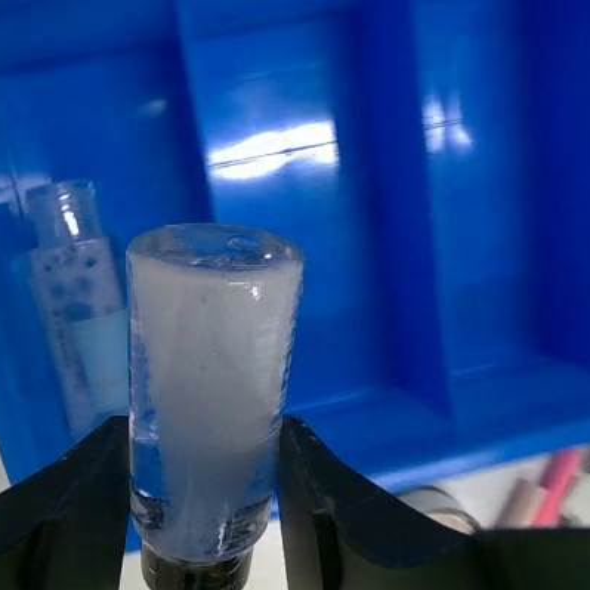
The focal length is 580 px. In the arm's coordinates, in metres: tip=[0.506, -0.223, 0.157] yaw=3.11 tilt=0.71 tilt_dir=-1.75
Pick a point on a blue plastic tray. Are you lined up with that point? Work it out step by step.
Blue plastic tray: pixel (475, 163)
Going straight down, the gripper lands at: (201, 426)
Error right in the picture ≈ 0.139 m
Error up in the picture ≈ 0.084 m
Picture right, in the arm's axes = (cos(yaw), sin(yaw)) = (cos(3.11), sin(3.11)) = (-1.000, 0.032)
Picture up, in the arm's axes = (-sin(yaw), cos(yaw)) = (-0.032, -1.000)
Move = error right × picture right + error up × picture up = 0.139 × (-1.000, 0.032) + 0.084 × (-0.032, -1.000) = (-0.142, -0.080) m
Goal = tip + move = (0.506, -0.223) + (-0.142, -0.080) = (0.364, -0.303) m
Length of the move = √((-0.142)² + (-0.080)²) = 0.163 m
Lined up (within 0.02 m)? 0.163 ≥ 0.02, so no
